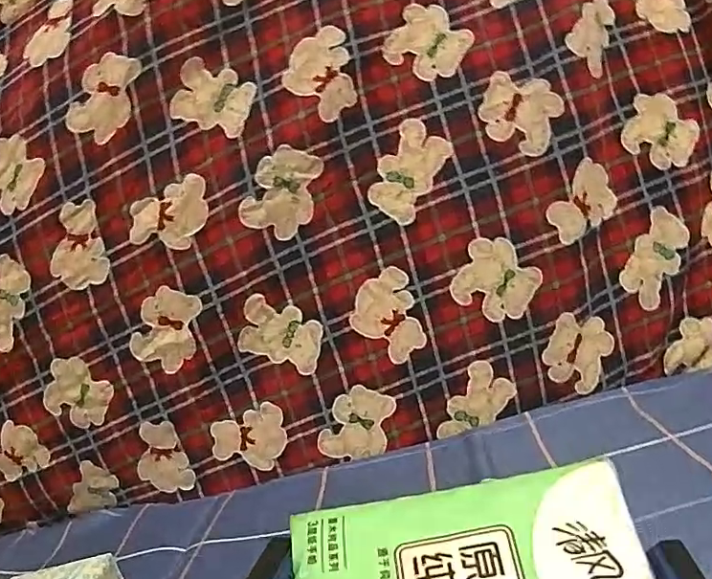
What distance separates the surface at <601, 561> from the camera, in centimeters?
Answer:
8.7
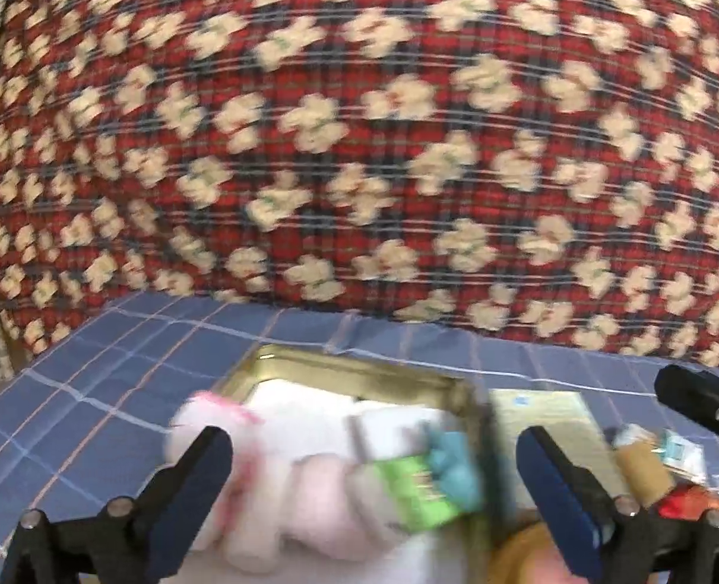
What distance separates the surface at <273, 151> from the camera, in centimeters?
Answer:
40.6
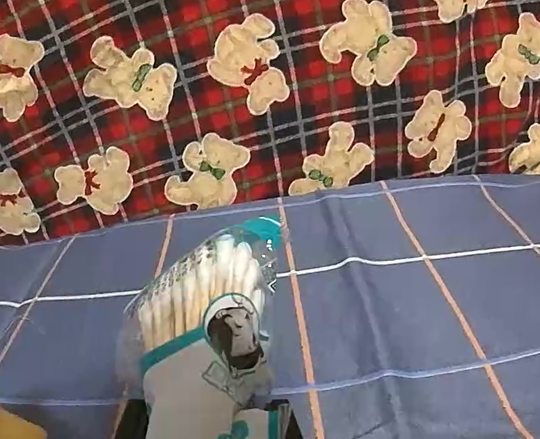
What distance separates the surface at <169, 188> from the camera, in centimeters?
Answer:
35.6
